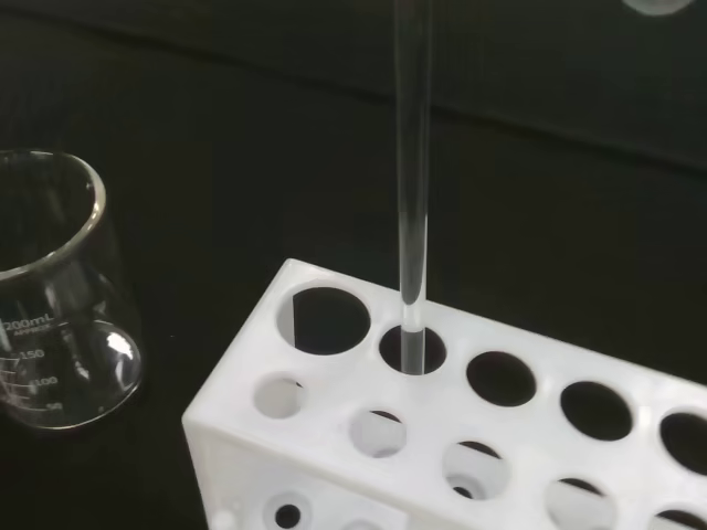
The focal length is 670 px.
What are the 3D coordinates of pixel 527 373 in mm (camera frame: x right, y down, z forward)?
(53, 34, 211)

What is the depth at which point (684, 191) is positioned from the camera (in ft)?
1.326

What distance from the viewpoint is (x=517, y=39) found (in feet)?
1.718

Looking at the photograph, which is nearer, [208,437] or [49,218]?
[208,437]

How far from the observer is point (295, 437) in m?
0.188

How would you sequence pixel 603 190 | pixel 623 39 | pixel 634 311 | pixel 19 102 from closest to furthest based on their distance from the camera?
pixel 634 311 < pixel 603 190 < pixel 19 102 < pixel 623 39

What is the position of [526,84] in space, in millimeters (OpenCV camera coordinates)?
(119, -128, 479)

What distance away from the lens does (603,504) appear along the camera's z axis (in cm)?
18.6

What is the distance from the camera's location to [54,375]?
0.845ft

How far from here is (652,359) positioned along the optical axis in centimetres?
31.9

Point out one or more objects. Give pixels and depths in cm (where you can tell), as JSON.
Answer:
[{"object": "clear glass rod", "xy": [412, 200]}, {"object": "white test tube rack", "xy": [465, 442], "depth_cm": 19.3}, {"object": "empty glass beaker", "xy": [55, 298]}]

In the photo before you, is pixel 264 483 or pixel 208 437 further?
pixel 264 483

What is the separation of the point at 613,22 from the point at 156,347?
44.5 cm

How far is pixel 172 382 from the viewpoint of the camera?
0.300m

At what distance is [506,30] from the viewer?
1.748ft

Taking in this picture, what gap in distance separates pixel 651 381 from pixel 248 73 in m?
0.359

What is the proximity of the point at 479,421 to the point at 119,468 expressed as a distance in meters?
0.155

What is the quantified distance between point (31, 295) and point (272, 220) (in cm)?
16.5
